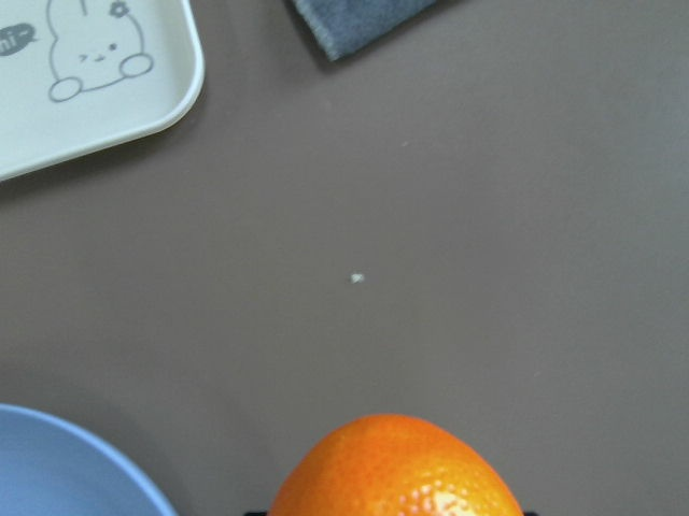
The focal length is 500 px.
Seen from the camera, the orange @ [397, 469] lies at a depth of 12 cm.
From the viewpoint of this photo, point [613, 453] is 22 cm away.
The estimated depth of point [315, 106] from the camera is 25 cm.
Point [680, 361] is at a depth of 22 cm.
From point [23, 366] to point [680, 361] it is 31 cm.
